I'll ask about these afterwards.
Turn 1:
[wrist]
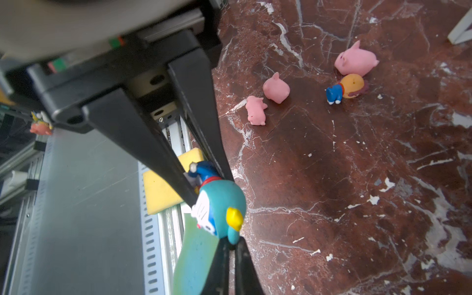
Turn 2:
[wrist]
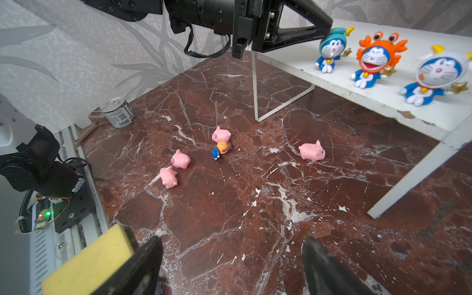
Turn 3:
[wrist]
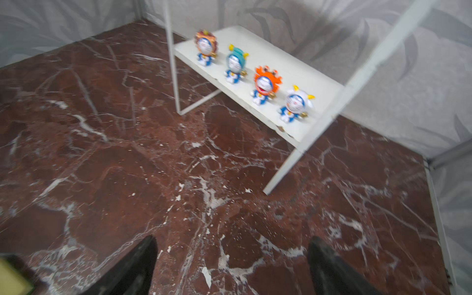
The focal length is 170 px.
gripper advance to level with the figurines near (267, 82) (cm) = 18
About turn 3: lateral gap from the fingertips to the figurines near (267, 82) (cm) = right by 5
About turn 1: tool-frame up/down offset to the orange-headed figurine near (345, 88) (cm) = up by 6
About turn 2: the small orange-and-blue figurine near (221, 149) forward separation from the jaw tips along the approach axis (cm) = 27
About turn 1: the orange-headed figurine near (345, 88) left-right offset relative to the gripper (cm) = right by 16
